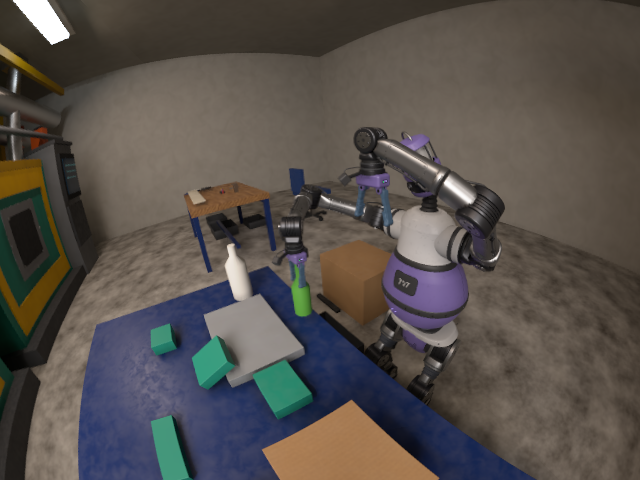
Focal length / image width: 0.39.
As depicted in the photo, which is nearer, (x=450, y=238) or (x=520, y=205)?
(x=450, y=238)

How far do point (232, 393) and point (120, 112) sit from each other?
714.1cm

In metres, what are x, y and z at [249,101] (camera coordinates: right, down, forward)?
(-2.045, -4.018, 6.186)

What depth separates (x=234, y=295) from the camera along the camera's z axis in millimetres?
1119

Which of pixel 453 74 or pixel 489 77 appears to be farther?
pixel 453 74

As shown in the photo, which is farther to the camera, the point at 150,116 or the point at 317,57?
the point at 317,57

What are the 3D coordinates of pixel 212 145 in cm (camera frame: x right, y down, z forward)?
(-297.9, -261.8, 605.2)

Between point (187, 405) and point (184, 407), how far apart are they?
1.3 centimetres

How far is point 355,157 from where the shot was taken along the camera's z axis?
7.077 meters

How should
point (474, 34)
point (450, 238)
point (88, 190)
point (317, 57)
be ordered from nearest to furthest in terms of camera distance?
1. point (450, 238)
2. point (474, 34)
3. point (88, 190)
4. point (317, 57)

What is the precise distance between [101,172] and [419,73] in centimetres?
815.3

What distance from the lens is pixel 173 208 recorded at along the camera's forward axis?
5955 millimetres

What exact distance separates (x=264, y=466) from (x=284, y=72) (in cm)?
837.3

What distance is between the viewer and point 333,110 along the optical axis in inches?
282.64

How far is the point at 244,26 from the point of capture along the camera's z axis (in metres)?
3.889

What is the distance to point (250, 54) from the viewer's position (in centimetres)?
563.8

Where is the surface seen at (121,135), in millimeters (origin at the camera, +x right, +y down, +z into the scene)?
(-5121, -2696, 4506)

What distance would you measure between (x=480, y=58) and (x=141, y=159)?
8.086m

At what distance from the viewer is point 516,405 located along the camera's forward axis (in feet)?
3.356

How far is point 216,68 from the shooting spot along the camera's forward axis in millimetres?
5301

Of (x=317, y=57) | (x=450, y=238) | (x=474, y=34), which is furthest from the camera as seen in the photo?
(x=317, y=57)

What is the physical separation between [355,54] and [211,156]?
197.07 inches

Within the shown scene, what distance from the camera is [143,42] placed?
310.8 centimetres
